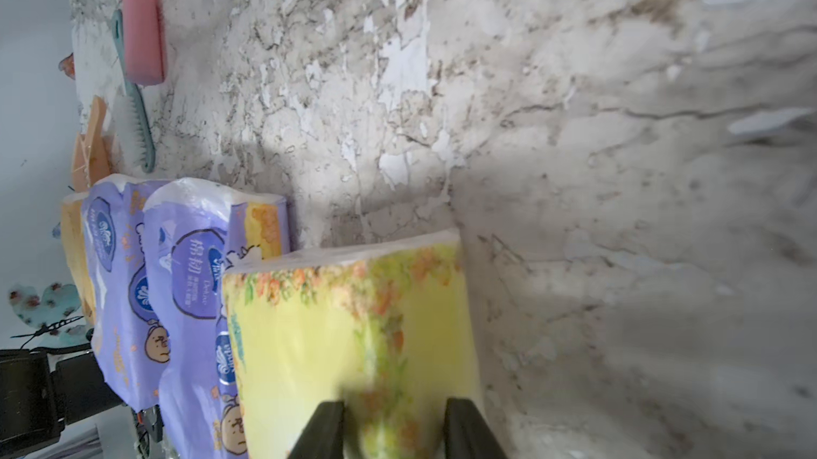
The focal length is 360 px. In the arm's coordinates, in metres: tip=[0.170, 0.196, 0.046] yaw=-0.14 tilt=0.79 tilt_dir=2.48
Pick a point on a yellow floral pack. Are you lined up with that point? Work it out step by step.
Yellow floral pack: at (312, 346)
Spot straight below the gripper: (386, 425)
Gap right in the image: about -0.017 m
Gap up in the image: about 0.020 m
Image right, in the arm's axes = (cos(yaw), sin(yaw)) = (cos(-0.14), sin(-0.14)) = (0.990, -0.140)
Image up, in the arm's axes = (-sin(yaw), cos(yaw)) = (0.140, 0.990)
Move = gap right * image right + gap up * image up = -0.017 * (0.990, -0.140) + 0.020 * (0.140, 0.990) = (-0.014, 0.022) m
Target = tip + move = (0.170, 0.196) + (-0.014, 0.022) = (0.156, 0.218) m
Length of the move = sqrt((-0.014)^2 + 0.022^2) = 0.026 m
Lined up (within 0.02 m)? 0.026 >= 0.02, so no
